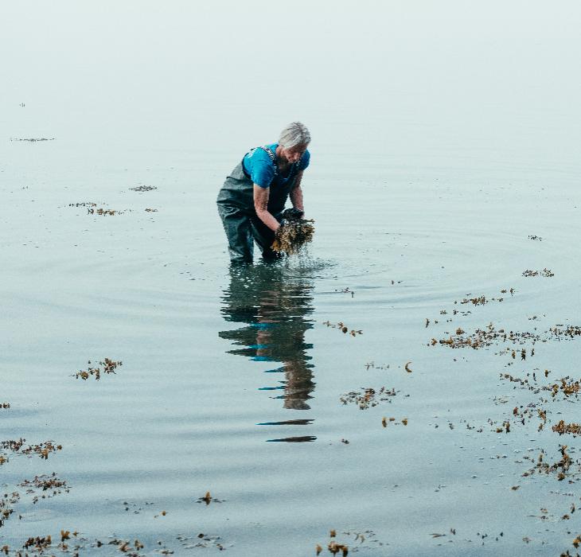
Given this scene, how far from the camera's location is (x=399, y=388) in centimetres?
1076

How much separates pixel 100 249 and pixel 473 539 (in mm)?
12026

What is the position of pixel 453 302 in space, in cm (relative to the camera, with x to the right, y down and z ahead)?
(237, 35, 1446)

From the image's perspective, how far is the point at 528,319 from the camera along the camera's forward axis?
44.5ft

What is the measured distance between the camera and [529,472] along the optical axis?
28.2 ft

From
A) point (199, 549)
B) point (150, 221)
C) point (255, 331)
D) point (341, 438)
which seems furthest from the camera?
point (150, 221)

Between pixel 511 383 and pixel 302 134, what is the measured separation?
446 centimetres

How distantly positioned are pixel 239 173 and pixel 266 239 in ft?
3.93

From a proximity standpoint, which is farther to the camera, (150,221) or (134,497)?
(150,221)

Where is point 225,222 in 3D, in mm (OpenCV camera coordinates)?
(-1012, -875, 15516)

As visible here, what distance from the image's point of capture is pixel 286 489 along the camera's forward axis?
8289mm

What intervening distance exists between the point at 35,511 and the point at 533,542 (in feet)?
12.7

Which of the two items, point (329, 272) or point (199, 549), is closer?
point (199, 549)

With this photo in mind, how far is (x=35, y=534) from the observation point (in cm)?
751

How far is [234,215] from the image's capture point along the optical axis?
50.5 ft

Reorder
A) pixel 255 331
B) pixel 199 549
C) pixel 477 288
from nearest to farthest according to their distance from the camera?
pixel 199 549 → pixel 255 331 → pixel 477 288

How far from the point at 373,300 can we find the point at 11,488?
739 centimetres

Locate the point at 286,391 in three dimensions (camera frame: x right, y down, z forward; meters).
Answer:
(-0.05, 1.21, 10.63)

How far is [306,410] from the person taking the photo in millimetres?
10070

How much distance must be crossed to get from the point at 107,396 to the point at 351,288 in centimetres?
560

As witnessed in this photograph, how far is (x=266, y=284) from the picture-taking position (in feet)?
50.3

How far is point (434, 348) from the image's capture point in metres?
12.3

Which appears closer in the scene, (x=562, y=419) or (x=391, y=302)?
(x=562, y=419)
